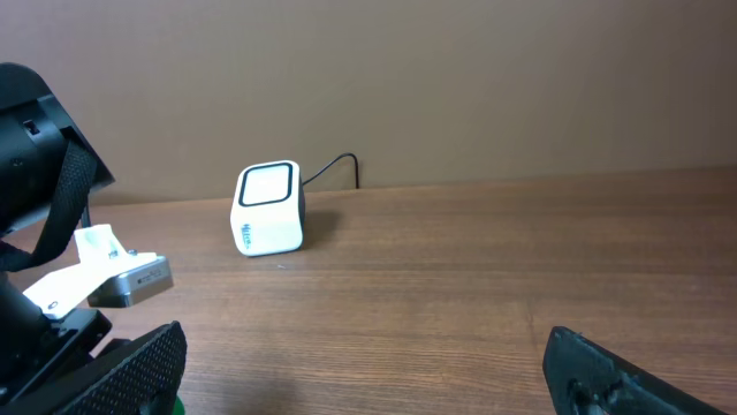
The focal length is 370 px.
Check whether the distance from the camera to the surface at <450, 217> is below 0.32 m. Yes or no?
No.
Of the two, the surface at <470, 283> and the plain brown wall at <461, 81>, which is closest to the camera? Reply in plain English.
The surface at <470, 283>, by the look of it.
In this picture, how far from the camera is the surface at <86, 67> in metres? Round it. Reply in plain English.
Its depth is about 0.62 m.
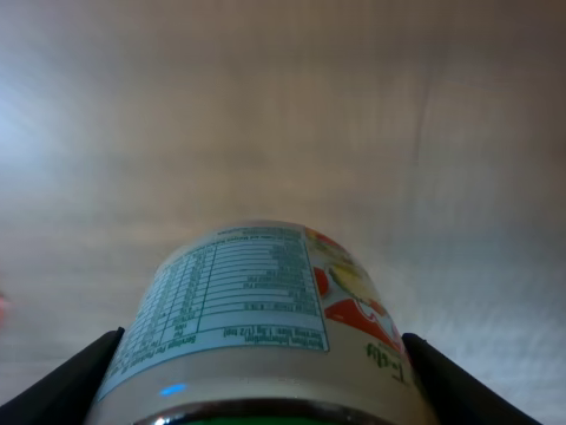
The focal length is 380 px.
Check whether the distance from the camera to the jar at <257, 313> is below 0.14 m. Yes or no?
Yes.
Of the two, the surface at <212, 318> and the surface at <5, 161>, which is closest to the camera? Reply in plain English.
The surface at <212, 318>, by the look of it.
In this picture, how far from the camera is the surface at <499, 178> in metres? Round it. Reply in plain English.
Its depth is about 0.25 m.
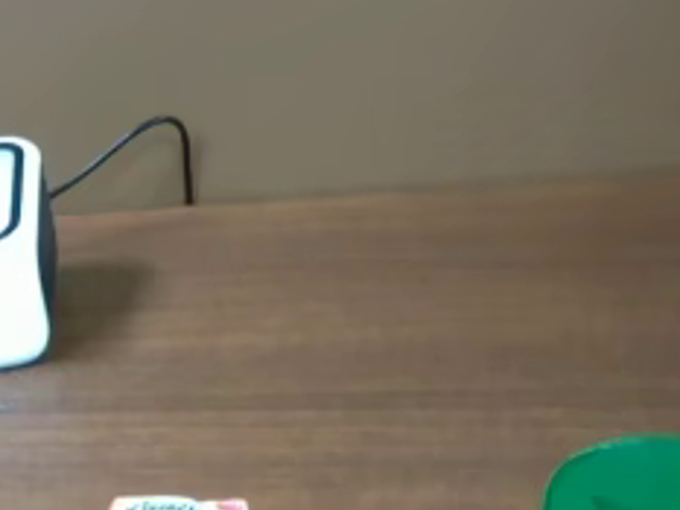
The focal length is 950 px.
Check whether the distance from the camera to the surface at <596, 62> is below 0.3 m. Yes or no?
No.
In this picture, how far from the camera is the surface at <328, 109> in metres? Round it. Reply in plain English.
Its depth is about 0.61 m.
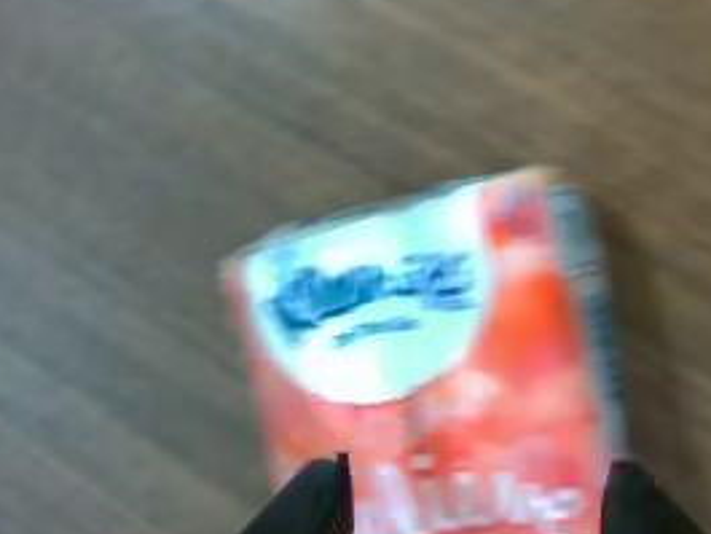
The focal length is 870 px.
Check whether the distance from the camera to the red-and-white tissue packet at <433, 377> is below 0.3 m. Yes or no?
Yes.
In this picture, how far from the camera is the surface at <613, 331> in metres? Round it. Reply in plain English.
Its depth is about 0.14 m.
